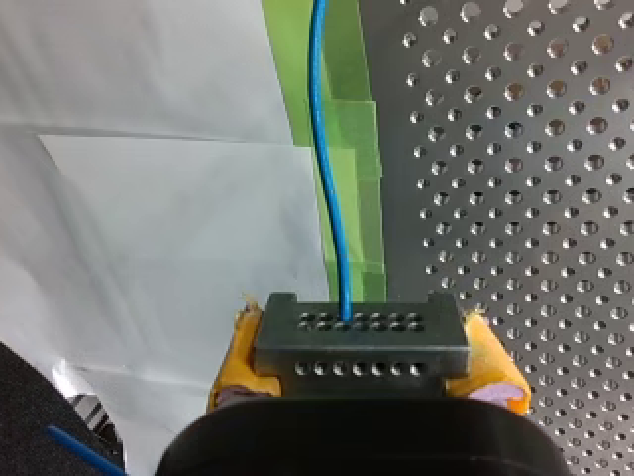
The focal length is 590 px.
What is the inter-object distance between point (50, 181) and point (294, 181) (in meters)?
0.191

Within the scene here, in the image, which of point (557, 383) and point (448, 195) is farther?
point (557, 383)

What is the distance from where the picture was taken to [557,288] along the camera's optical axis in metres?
0.354

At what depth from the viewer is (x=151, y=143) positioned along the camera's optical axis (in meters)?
0.388

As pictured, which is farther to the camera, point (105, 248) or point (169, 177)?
point (105, 248)

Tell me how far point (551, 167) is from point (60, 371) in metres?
0.499

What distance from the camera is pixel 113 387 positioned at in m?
0.593

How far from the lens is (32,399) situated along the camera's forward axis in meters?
0.575

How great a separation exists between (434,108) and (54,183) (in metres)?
0.280

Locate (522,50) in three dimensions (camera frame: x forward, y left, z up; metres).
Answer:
(0.288, -0.099, 0.091)

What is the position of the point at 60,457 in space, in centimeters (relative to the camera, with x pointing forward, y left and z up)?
(59.0, 24.8, -21.2)

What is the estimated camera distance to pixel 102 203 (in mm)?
436

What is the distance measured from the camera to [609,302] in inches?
13.73

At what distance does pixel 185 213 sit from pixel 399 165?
159 millimetres

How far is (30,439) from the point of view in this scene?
0.565 meters

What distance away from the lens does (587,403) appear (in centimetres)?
39.6

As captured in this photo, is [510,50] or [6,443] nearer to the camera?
[510,50]
